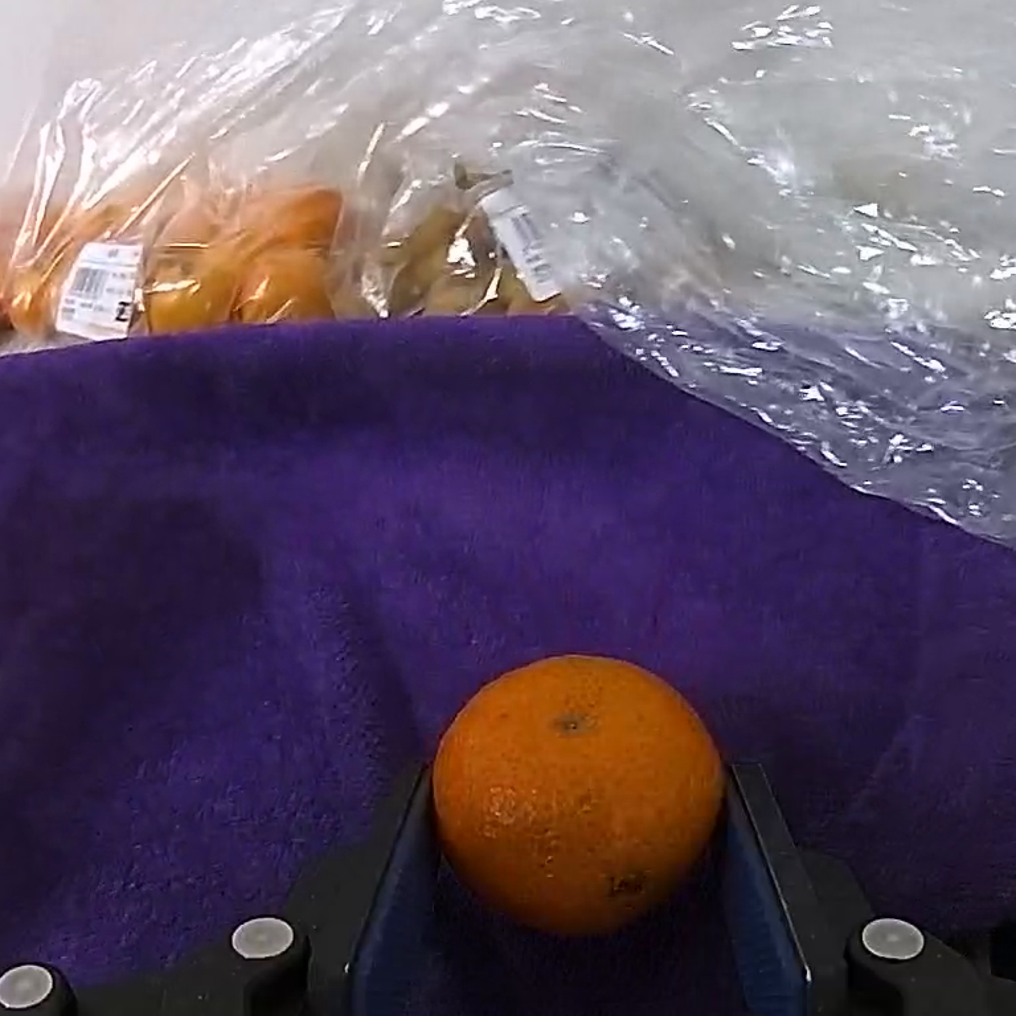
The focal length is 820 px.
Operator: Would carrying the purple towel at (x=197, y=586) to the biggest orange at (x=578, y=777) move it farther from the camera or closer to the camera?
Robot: closer
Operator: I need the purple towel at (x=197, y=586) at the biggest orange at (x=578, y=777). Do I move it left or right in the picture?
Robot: right
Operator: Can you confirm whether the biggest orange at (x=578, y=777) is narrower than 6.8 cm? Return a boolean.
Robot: true
